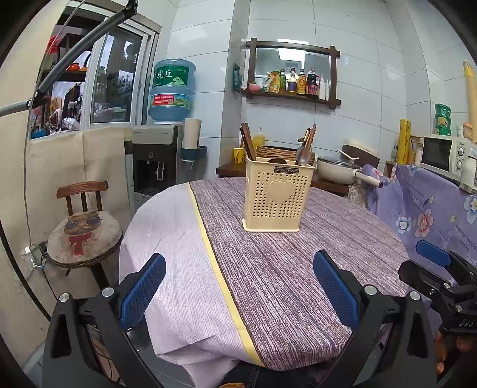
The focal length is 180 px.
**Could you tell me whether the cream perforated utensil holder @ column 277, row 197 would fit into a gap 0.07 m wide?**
no

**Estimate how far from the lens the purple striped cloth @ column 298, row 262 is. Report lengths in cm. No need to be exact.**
30 cm

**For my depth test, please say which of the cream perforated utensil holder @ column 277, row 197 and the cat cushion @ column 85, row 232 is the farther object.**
the cat cushion

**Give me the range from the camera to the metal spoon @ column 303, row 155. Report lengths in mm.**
404 mm

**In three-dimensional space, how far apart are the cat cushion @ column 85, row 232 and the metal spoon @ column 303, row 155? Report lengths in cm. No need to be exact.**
71 cm

